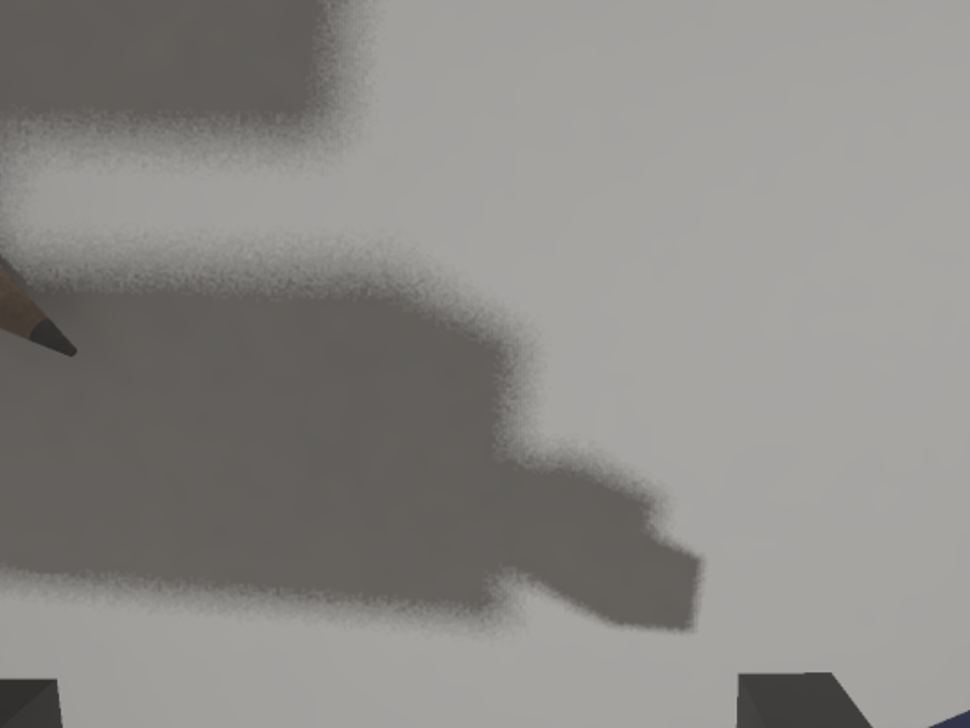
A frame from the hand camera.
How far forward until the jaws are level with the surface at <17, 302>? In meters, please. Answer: Around 0.030 m.
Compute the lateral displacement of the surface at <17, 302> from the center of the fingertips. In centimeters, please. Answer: Left by 6.6 cm.
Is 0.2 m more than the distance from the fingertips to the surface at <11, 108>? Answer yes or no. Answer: Yes.
